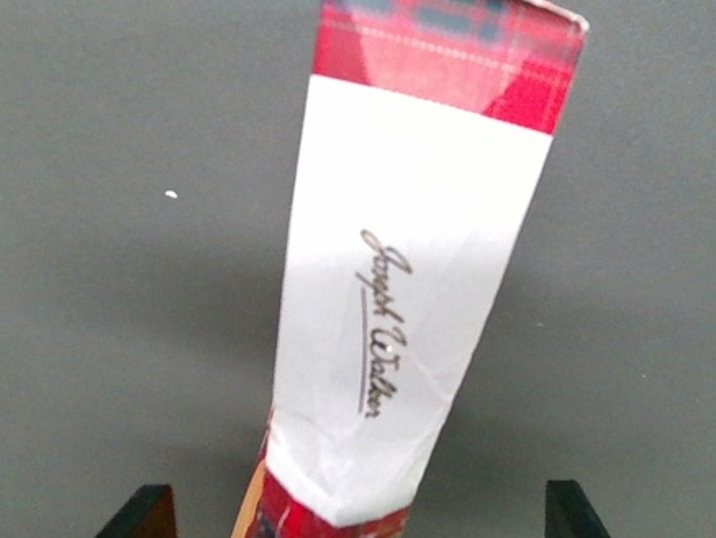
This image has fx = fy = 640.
1. Is the distance from the camera to the spot at column 431, row 159 smaller than the distance from the camera to the spot at column 192, row 145?
yes
2. Is the distance from the camera to the spot at column 512, row 489 smaller than the distance from the camera to the spot at column 585, row 156?
no
3. Is the distance from the camera to the spot at column 454, row 17 smaller than the distance from the camera to the spot at column 562, row 286?
yes
4. Can you tell how far the spot at column 223, row 222 is from the camera? Reply in plain English.
It's about 217 millimetres away.
5. Let me check the distance from the spot at column 223, row 222 to the spot at column 431, row 159. Reply in plain English.
They're about 124 millimetres apart.
